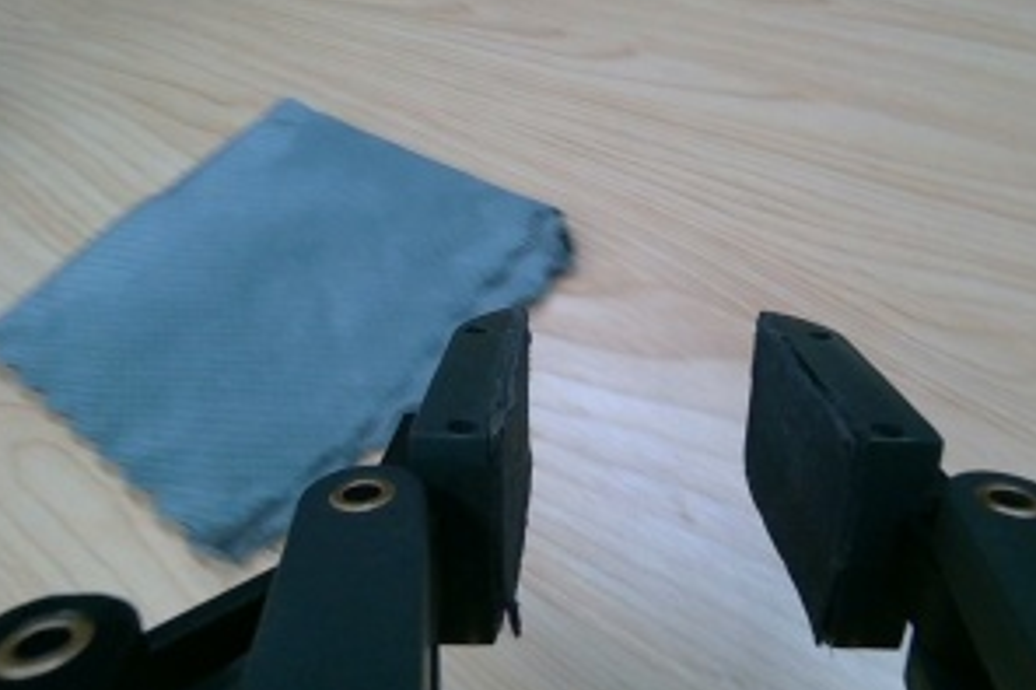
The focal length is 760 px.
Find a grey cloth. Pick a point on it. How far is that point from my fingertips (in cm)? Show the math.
Where the fingertips would meet: at (639, 394), depth ≈ 11.2 cm
Grey cloth: at (229, 341), depth ≈ 20.9 cm
Ahead = object depth − fingertip depth = 20.9 − 11.2 = 9.7 cm
Right of the fingertips ≈ -10.5 cm
Down from the fingertips ≈ -0.9 cm
Total distance = √(ahead² + right² + down²) = √(9.7² + (-10.5)² + (-0.9)²) = 14.3 cm
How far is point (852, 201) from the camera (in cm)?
21.6
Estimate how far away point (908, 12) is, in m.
0.28
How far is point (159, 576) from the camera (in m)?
0.17
